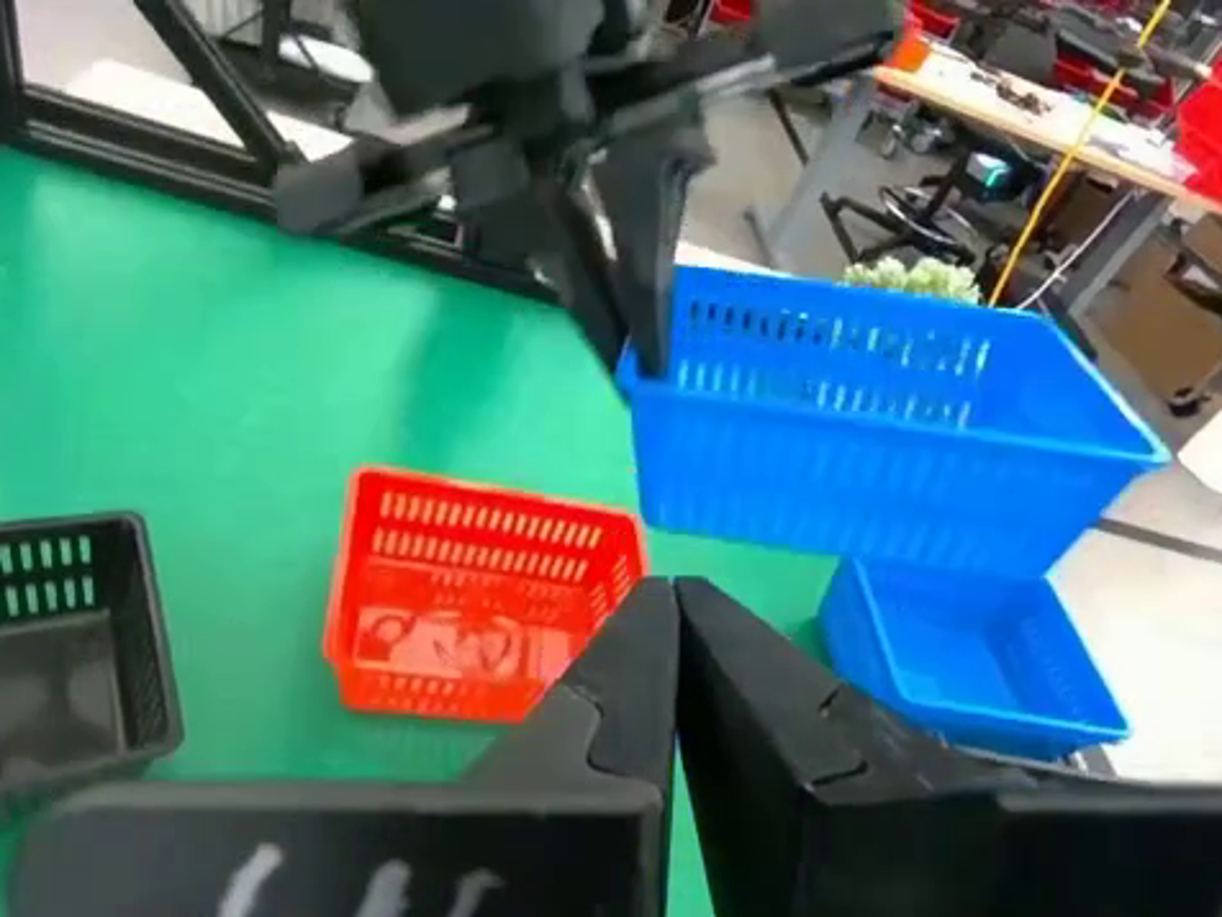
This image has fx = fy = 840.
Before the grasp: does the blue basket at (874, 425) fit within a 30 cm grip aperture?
yes

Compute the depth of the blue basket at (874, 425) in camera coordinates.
From where the picture was taken, the blue basket at (874, 425) is about 23 cm away.

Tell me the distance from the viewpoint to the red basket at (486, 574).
Relative to the camera, the red basket at (486, 574) sits at a depth of 45 cm.

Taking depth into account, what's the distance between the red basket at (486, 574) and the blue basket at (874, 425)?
Measured in 3D, the distance from the red basket at (486, 574) to the blue basket at (874, 425) is 27 cm.

